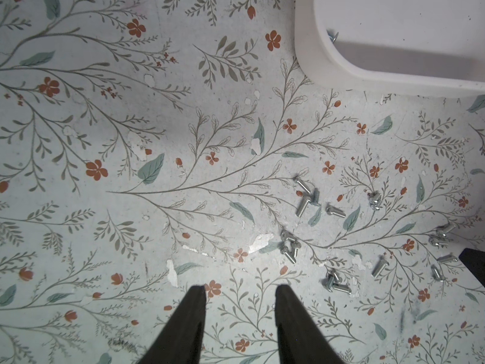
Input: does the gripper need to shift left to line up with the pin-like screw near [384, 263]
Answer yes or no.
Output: no
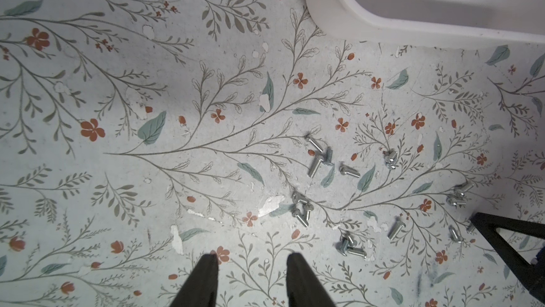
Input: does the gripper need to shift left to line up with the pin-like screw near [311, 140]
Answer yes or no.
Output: no
